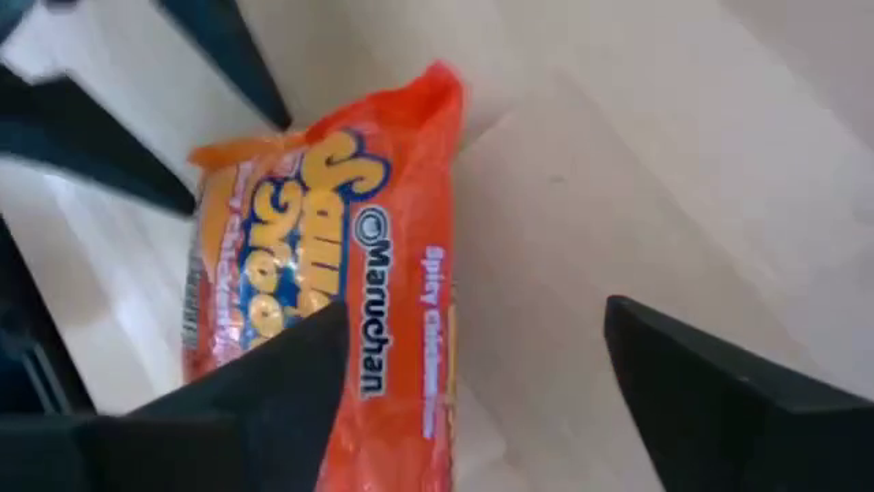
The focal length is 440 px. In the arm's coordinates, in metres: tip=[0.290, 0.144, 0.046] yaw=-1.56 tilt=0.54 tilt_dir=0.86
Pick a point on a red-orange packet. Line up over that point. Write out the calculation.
Red-orange packet: pixel (325, 212)
Going straight down, the gripper lands at: (525, 294)
Error right in the image ~ -0.043 m
Error up in the image ~ 0.027 m
Image right, in the arm's axes = (cos(yaw), sin(yaw)) = (cos(-1.56), sin(-1.56)) = (0.011, -1.000)
Image up, in the arm's axes = (-sin(yaw), cos(yaw)) = (1.000, 0.011)
Move = error right * image right + error up * image up = -0.043 * (0.011, -1.000) + 0.027 * (1.000, 0.011) = (0.027, 0.043) m
Target = tip + move = (0.290, 0.144) + (0.027, 0.043) = (0.317, 0.187) m
Distance to move = sqrt(0.027**2 + 0.043**2) = 0.051 m
Lined up before the move (within 0.02 m)? 0.051 >= 0.02, so no
